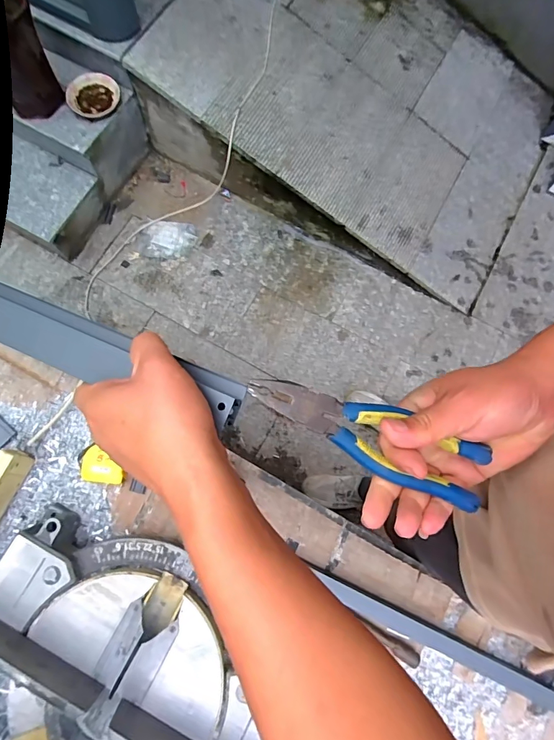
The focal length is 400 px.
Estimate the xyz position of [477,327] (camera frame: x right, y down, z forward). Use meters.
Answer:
(0.758, -0.160, 1.525)

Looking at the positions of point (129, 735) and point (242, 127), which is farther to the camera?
point (242, 127)

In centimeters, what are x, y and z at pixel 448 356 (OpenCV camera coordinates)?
(63.0, -4.9, 148.4)

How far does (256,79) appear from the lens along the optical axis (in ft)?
4.837

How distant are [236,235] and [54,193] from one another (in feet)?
2.228

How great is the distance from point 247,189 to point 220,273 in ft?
1.175

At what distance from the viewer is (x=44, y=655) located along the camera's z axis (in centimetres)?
55.1

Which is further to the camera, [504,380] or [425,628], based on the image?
[425,628]

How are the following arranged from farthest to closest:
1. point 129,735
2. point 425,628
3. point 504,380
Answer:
point 425,628
point 129,735
point 504,380

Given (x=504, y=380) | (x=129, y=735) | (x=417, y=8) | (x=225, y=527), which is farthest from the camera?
(x=417, y=8)

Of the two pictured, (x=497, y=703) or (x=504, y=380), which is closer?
(x=504, y=380)

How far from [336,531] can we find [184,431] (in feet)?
1.658

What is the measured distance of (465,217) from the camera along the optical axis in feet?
5.350

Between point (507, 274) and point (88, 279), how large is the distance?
164.0cm

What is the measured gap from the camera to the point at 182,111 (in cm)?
141.4

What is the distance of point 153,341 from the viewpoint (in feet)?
0.979

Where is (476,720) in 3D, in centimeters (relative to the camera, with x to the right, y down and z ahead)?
(31.6, 55.4, 64.0)

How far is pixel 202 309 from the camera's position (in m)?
1.527

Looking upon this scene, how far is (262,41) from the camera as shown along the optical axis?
152.1 cm

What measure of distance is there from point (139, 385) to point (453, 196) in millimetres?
1719

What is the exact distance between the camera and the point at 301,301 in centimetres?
154.1

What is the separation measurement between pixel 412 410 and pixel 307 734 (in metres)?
0.212

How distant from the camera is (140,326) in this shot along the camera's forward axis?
4.937 feet
